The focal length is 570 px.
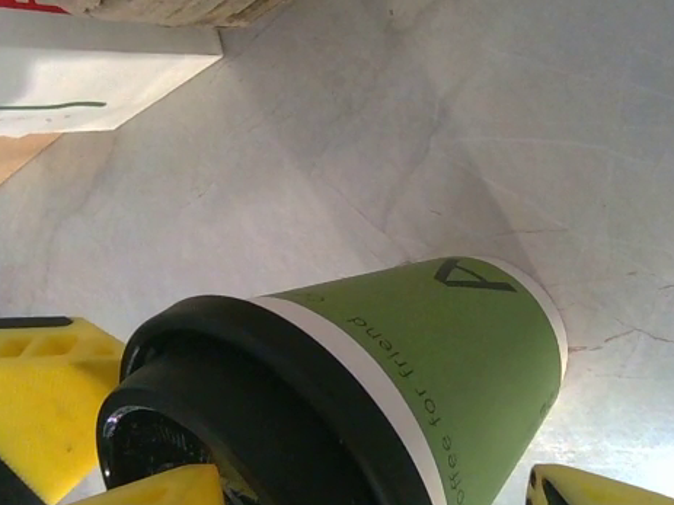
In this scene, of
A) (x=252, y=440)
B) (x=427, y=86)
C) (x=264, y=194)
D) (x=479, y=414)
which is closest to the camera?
(x=252, y=440)

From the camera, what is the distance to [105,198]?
36.0 centimetres

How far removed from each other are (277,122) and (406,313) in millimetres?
146

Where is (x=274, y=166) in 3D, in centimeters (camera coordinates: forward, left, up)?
(25.5, 2.7, 3.8)

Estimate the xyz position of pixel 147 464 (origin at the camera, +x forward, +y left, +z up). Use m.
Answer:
(0.116, 0.038, -0.043)

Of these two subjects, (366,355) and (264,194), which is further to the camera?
(264,194)

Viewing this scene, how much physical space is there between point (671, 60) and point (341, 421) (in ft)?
0.424

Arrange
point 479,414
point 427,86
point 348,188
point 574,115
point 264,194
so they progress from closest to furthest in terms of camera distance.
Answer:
point 479,414 < point 574,115 < point 427,86 < point 348,188 < point 264,194

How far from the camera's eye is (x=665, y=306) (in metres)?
0.160

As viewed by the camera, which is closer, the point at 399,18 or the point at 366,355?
the point at 366,355

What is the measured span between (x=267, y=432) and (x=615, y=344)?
126 mm

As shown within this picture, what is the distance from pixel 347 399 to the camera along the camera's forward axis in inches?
3.82

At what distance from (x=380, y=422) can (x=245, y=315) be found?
3.2 centimetres

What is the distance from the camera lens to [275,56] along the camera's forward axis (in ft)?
0.792

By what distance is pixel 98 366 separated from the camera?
0.156 metres

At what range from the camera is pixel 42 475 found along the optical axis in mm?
169

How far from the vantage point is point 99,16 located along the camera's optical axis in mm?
164

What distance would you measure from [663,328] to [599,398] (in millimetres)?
32

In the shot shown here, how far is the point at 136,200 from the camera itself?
0.337 metres

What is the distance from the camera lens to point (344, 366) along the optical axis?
4.01 inches

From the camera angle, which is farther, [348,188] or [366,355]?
[348,188]

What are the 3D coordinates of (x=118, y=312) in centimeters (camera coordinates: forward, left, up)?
(38.1, 14.3, -4.0)

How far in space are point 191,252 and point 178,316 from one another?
0.681ft
